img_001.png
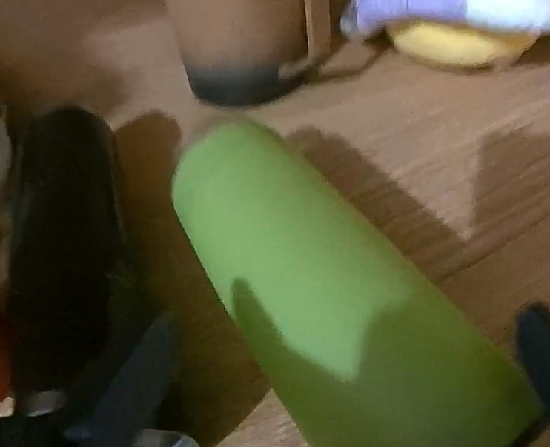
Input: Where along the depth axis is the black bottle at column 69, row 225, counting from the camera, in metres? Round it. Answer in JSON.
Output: {"result_m": 0.18}
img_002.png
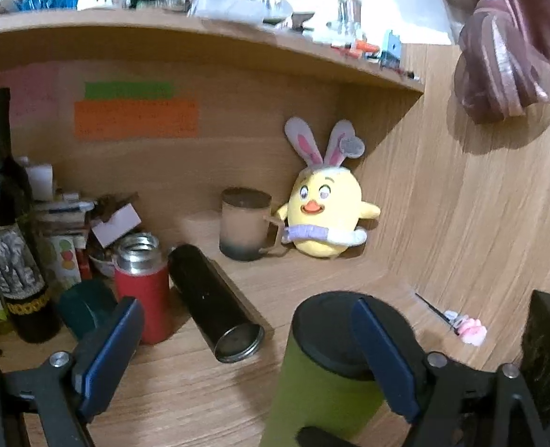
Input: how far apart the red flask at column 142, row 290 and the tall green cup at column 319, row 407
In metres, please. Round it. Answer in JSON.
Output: {"result_m": 0.22}
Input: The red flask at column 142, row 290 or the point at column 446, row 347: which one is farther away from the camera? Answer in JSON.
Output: {"result": "point at column 446, row 347"}
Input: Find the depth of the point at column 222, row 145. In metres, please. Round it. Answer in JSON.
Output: {"result_m": 0.50}
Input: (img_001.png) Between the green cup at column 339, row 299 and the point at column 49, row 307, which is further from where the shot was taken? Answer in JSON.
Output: {"result": "point at column 49, row 307"}
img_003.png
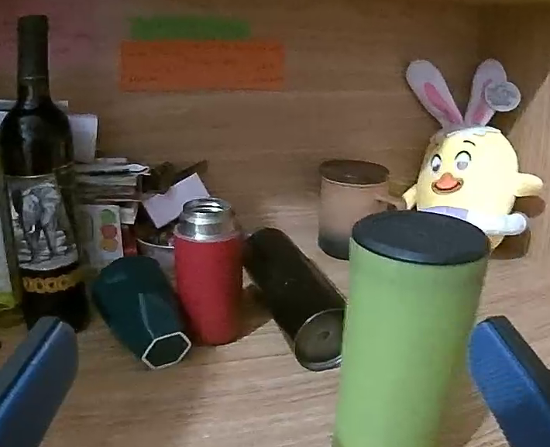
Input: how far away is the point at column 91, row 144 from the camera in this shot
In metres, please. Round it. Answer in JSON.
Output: {"result_m": 0.44}
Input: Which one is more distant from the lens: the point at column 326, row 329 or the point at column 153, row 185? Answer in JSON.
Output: {"result": "point at column 153, row 185"}
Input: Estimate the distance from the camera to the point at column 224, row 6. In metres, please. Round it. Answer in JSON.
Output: {"result_m": 0.54}
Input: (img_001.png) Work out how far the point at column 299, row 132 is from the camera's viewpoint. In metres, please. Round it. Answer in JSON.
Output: {"result_m": 0.28}
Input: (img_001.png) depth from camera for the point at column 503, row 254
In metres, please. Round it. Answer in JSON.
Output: {"result_m": 0.19}
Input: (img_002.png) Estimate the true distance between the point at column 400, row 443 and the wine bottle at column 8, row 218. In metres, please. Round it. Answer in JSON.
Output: {"result_m": 0.46}
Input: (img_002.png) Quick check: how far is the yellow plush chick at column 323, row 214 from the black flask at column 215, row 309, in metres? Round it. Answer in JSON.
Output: {"result_m": 0.28}
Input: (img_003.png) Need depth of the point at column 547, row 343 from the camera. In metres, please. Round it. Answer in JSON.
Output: {"result_m": 0.42}
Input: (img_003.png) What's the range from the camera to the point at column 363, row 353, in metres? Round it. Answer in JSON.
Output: {"result_m": 0.21}
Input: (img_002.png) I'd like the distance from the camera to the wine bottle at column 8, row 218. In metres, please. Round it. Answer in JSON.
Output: {"result_m": 0.19}
